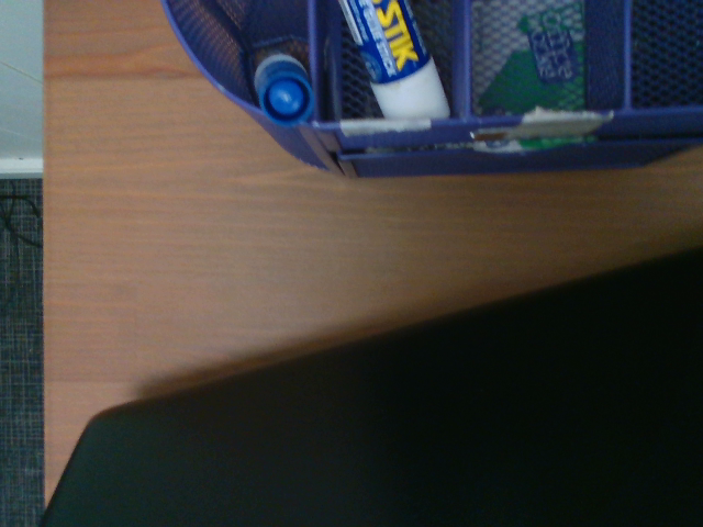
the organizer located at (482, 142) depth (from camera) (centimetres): 19
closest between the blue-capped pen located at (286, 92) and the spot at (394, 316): blue-capped pen located at (286, 92)
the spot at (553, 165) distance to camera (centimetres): 24
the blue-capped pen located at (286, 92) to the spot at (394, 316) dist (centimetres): 13
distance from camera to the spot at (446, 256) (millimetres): 260
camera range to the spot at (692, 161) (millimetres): 254
